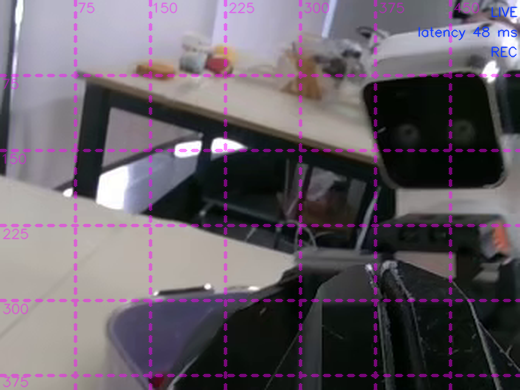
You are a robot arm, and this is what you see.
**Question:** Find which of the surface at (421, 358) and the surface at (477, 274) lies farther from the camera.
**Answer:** the surface at (477, 274)

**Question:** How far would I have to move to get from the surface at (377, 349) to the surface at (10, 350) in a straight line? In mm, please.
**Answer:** about 439 mm

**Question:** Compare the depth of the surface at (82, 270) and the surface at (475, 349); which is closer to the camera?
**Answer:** the surface at (475, 349)

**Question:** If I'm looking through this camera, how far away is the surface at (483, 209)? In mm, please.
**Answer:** about 185 mm

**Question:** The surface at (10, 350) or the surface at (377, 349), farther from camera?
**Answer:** the surface at (10, 350)

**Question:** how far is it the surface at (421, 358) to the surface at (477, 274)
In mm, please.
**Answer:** about 125 mm

